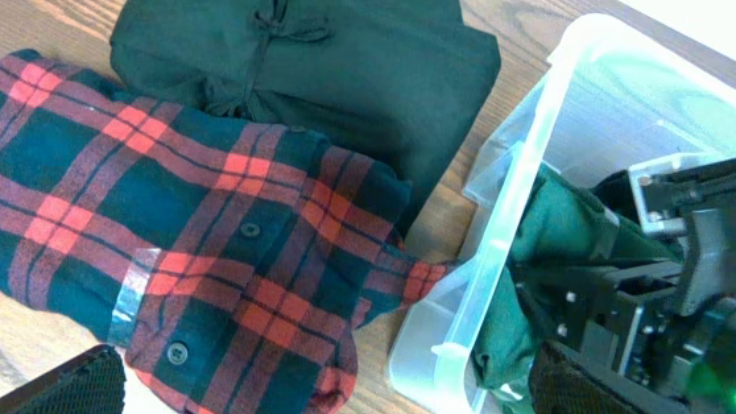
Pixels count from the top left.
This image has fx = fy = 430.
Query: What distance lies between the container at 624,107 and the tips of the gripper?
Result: 33.3 centimeters.
